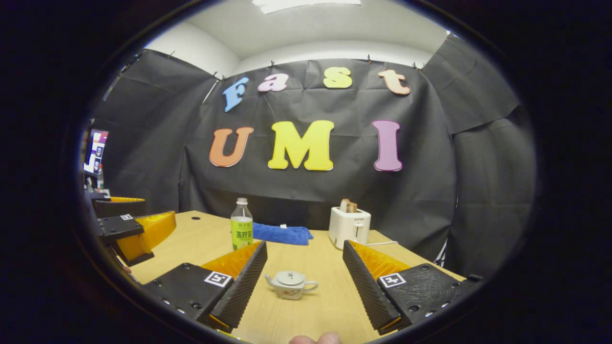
Find the distance between the lidded teapot near (x=290, y=284) and the camera.

Its depth is about 9.2 inches.

From the camera's viewpoint, is the spot at pixel (x=361, y=84) closer in than the spot at pixel (x=284, y=297)? Yes or no?

no

Ranking the spot at pixel (x=302, y=89) and the spot at pixel (x=195, y=124) by distance from the camera, which comes out farther?

The spot at pixel (x=195, y=124) is the farther one.

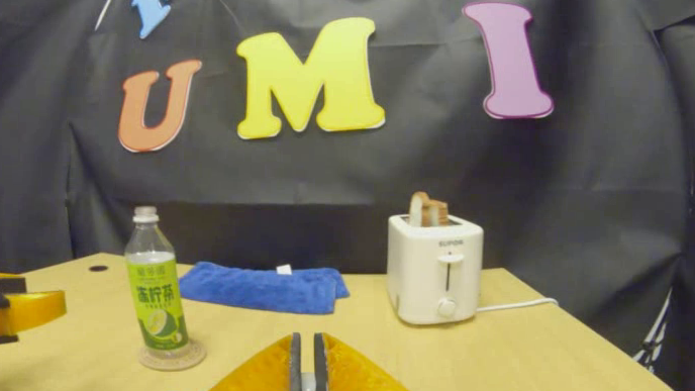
Find the distance between the bottle near (x=155, y=296) and the camera.

Its depth is about 11.9 inches.

From the camera's viewpoint, is the spot at pixel (x=397, y=275) closer in than the spot at pixel (x=366, y=285)? Yes or no?

yes

Ranking the spot at pixel (x=542, y=275) and the spot at pixel (x=84, y=315) by distance from the camera, which comes out farther?

The spot at pixel (x=542, y=275) is the farther one.

